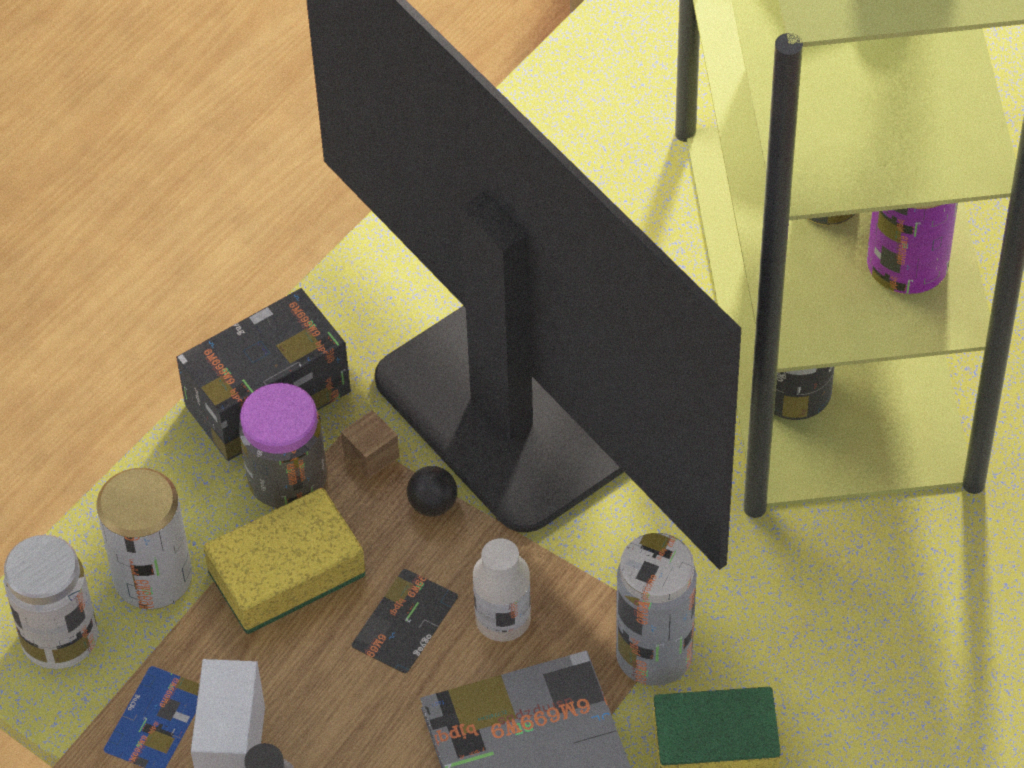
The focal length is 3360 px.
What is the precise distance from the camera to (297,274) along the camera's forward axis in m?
3.88

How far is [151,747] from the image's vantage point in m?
2.71

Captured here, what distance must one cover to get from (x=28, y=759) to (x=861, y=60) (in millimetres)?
1391

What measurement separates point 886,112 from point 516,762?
0.59 m

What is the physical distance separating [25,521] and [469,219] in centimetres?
119.3

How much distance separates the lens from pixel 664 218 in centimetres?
299.9

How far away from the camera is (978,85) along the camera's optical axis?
255.8 cm

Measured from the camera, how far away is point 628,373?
263.0 centimetres

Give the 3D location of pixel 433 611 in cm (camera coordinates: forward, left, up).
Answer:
(277.2, 6.5, -18.8)

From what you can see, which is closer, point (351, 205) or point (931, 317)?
point (931, 317)

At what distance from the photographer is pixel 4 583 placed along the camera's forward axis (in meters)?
2.69

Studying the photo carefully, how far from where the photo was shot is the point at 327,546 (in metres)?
2.76

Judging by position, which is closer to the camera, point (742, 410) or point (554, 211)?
point (554, 211)

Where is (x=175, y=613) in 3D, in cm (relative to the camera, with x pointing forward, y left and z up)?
(277.9, 27.9, -19.0)

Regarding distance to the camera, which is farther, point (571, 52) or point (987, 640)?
point (571, 52)

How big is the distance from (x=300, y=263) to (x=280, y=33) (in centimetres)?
35.0

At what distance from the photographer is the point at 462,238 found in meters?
2.69

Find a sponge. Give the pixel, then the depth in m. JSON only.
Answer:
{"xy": [717, 729], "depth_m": 2.672}

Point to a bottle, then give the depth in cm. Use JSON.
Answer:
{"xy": [501, 591], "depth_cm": 269.5}
